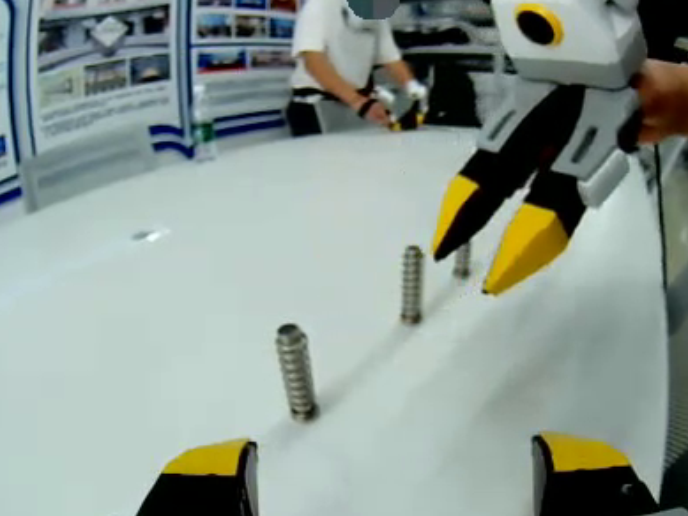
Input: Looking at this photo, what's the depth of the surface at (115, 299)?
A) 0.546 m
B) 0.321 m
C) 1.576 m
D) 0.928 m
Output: B)
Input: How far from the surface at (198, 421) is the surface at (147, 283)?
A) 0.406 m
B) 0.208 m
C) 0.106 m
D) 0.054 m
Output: B)
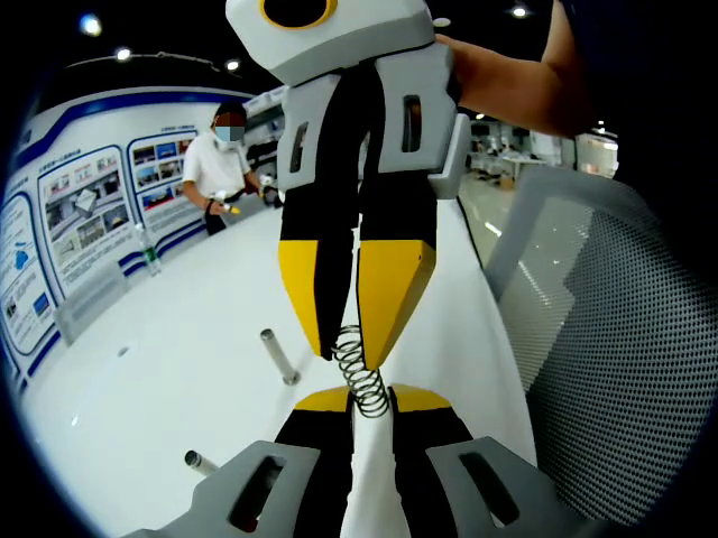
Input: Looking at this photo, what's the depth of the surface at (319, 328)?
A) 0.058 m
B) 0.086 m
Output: B)
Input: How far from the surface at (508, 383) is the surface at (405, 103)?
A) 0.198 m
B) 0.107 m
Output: A)
